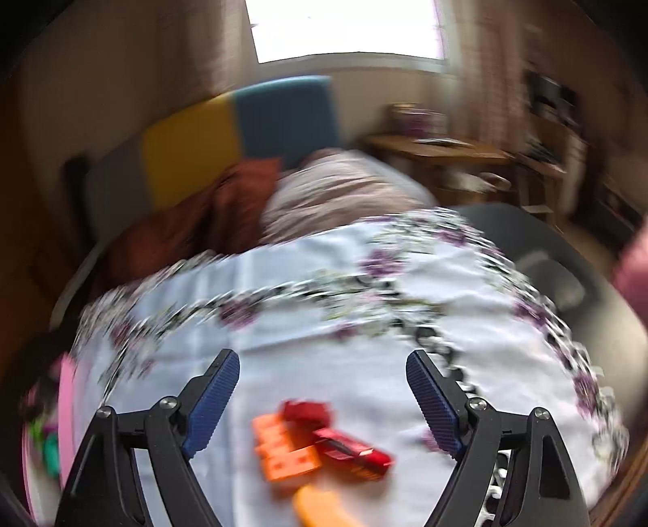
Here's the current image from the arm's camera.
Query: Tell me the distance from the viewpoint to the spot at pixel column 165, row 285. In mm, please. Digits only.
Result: 386
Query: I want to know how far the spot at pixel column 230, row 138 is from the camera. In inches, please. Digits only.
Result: 28.4
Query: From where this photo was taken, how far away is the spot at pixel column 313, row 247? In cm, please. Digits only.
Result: 39.7
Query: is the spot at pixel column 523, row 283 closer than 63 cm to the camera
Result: Yes
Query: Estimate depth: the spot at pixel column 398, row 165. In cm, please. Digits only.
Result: 94.6
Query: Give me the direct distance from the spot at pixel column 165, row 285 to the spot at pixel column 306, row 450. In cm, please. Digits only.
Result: 37.5
